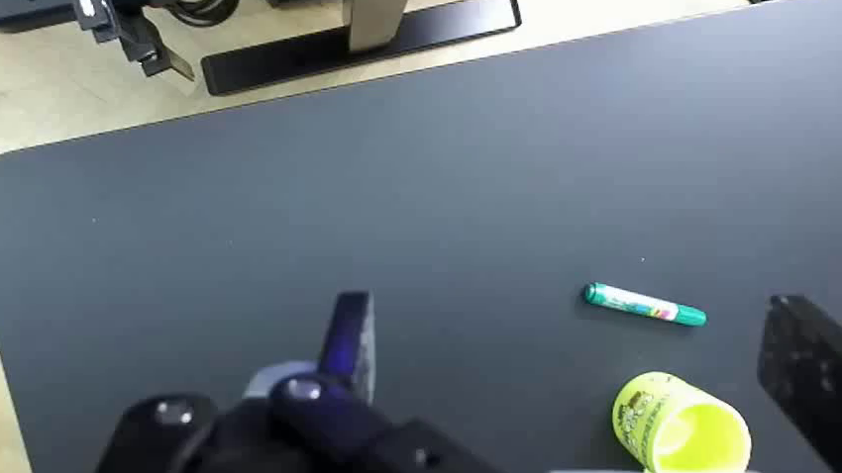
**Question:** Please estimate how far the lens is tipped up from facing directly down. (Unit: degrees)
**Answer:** 8°

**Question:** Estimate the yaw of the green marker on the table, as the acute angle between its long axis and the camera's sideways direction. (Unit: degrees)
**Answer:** 15°

